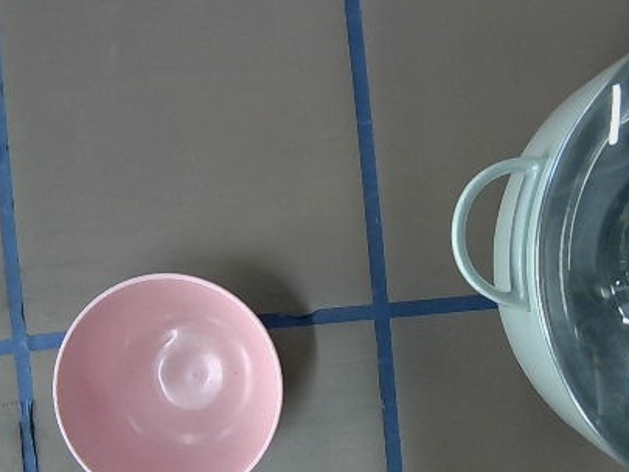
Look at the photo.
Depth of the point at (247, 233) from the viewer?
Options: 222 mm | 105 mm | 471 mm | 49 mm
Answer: 471 mm
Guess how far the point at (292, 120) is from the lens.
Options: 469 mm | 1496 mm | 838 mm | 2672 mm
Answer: 469 mm
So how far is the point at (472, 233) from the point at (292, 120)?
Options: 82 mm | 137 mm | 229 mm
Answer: 137 mm
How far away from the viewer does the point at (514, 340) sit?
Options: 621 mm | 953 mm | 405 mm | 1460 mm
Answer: 405 mm
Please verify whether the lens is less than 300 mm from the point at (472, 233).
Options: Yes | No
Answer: No
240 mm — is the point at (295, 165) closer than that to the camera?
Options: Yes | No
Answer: No
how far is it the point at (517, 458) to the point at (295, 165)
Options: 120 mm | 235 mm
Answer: 235 mm
